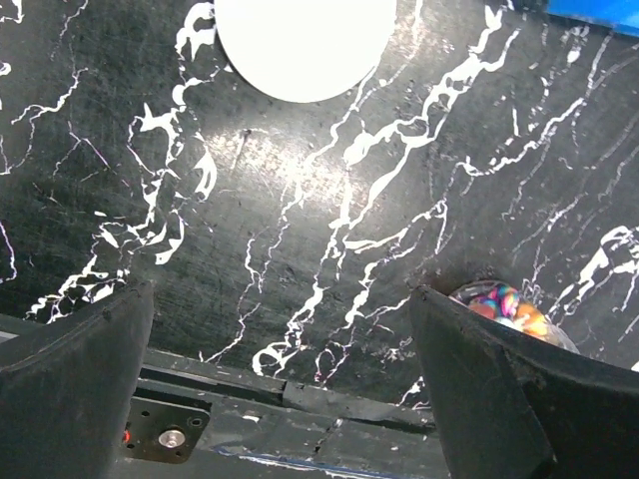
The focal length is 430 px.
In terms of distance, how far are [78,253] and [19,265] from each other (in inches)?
1.39

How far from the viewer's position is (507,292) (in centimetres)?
31.9

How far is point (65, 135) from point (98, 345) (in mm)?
153

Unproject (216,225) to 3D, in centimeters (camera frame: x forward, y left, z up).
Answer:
(25.7, 6.3, 0.9)

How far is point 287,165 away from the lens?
0.248m

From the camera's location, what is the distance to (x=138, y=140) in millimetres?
222

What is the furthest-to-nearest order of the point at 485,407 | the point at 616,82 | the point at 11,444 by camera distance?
the point at 616,82 > the point at 485,407 > the point at 11,444

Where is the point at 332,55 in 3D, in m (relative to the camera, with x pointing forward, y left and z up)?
(0.219, -0.006, 0.093)

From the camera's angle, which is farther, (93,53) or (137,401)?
(137,401)

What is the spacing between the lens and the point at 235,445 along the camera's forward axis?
366 millimetres

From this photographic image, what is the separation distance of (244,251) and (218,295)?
37 millimetres

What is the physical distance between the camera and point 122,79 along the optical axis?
0.206m

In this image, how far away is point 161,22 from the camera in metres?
0.198

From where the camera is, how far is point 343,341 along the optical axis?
327 mm

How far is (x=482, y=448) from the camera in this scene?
0.099 metres

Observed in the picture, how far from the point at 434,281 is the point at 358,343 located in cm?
7.4

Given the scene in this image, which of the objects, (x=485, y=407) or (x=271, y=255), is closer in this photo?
(x=485, y=407)
